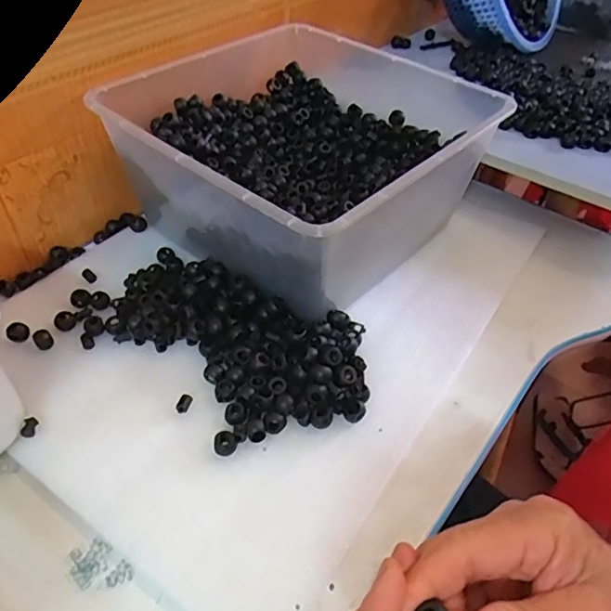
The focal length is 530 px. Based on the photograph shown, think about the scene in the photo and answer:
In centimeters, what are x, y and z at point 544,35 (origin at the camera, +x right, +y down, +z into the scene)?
(39.5, -44.6, 87.7)

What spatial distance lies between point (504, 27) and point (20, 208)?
2.319 feet

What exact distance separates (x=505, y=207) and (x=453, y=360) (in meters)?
0.27

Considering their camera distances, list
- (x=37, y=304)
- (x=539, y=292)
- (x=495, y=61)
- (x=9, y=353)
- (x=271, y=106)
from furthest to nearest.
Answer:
(x=495, y=61) → (x=271, y=106) → (x=539, y=292) → (x=37, y=304) → (x=9, y=353)

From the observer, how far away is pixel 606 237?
23.82 inches

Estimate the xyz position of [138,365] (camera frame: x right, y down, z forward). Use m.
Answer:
(-0.141, 0.051, 0.450)

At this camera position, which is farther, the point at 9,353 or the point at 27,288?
the point at 27,288

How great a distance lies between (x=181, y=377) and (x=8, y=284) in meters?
0.21

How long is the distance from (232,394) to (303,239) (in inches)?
5.57

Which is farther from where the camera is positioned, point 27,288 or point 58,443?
point 27,288

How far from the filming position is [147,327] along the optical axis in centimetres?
45.2

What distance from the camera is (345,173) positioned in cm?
58.7

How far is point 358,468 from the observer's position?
39.6cm

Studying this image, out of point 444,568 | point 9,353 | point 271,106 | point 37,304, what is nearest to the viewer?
point 444,568

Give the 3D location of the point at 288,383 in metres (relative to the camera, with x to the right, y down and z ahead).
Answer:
(-0.014, 0.063, 0.430)

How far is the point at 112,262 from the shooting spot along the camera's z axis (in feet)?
1.77

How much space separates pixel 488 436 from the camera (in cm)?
42.9

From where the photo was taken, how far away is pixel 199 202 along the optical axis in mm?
453

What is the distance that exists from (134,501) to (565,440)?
1039 millimetres

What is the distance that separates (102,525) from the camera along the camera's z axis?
35.6cm

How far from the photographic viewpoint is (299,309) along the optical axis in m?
0.46

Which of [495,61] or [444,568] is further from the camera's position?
[495,61]

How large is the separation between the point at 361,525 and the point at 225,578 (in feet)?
0.32
